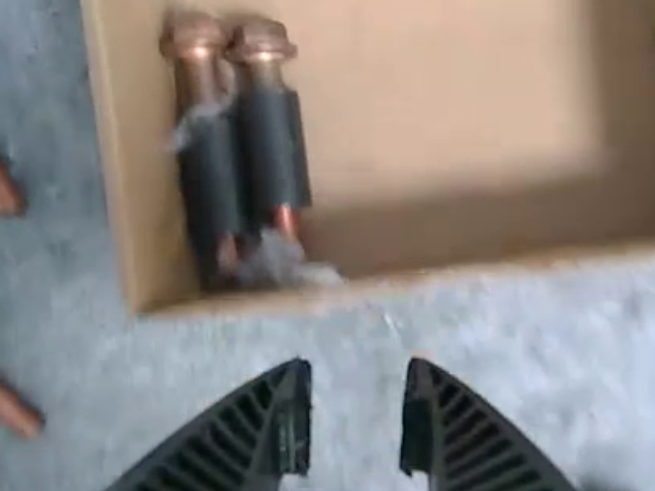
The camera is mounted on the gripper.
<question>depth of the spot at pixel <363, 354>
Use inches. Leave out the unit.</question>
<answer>8.6</answer>
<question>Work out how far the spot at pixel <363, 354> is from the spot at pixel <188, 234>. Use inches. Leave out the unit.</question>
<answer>2.5</answer>
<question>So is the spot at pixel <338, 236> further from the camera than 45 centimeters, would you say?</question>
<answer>no</answer>
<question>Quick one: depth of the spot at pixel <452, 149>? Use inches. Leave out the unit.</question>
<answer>8.4</answer>
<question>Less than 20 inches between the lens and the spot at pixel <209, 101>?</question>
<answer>yes</answer>
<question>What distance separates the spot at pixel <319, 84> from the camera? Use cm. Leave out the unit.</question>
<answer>22.1</answer>
